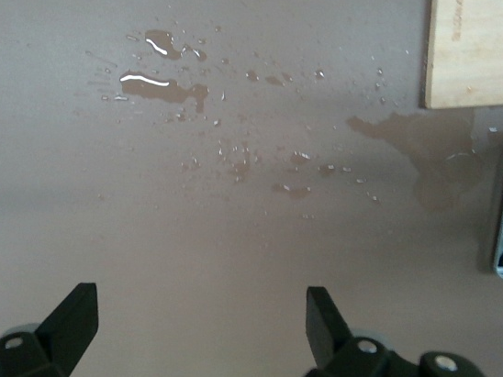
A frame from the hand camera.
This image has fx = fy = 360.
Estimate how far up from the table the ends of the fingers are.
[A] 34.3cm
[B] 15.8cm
A
